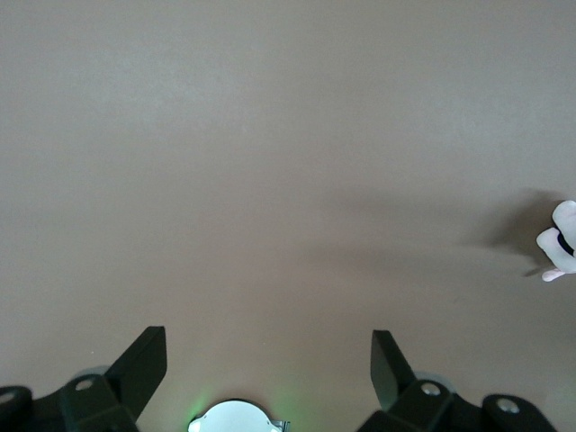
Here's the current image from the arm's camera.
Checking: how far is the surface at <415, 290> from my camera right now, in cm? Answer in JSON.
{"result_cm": 62.5}
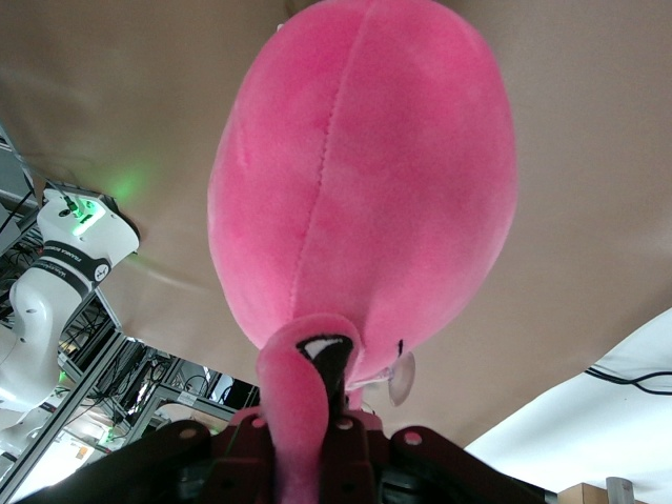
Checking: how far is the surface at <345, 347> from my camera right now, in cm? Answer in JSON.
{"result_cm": 13.2}
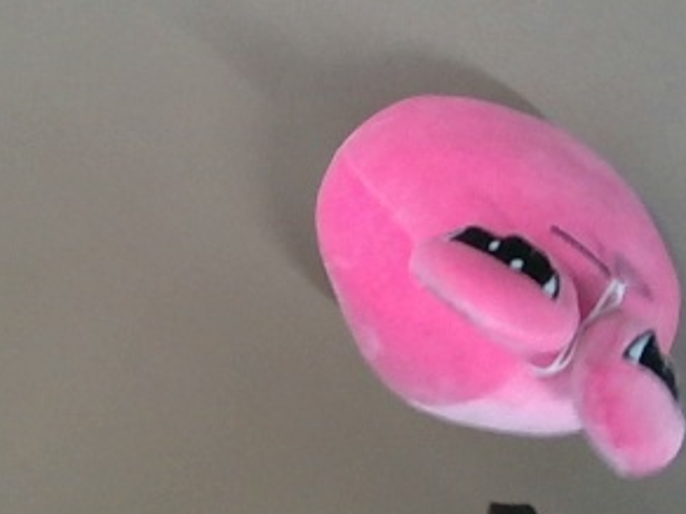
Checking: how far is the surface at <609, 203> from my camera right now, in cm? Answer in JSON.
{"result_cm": 41.7}
